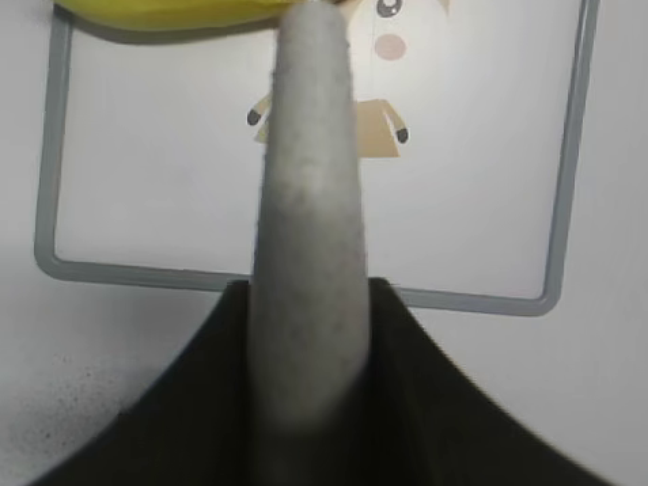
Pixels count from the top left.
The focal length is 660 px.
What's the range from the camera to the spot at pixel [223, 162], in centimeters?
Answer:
27.6cm
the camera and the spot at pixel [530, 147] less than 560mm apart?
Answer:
yes
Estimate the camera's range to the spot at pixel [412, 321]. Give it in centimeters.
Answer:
10.2cm
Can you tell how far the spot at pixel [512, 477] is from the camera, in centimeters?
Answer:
6.7cm
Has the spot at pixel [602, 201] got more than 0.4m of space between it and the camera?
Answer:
no
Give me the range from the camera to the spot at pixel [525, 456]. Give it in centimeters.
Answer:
7.1cm
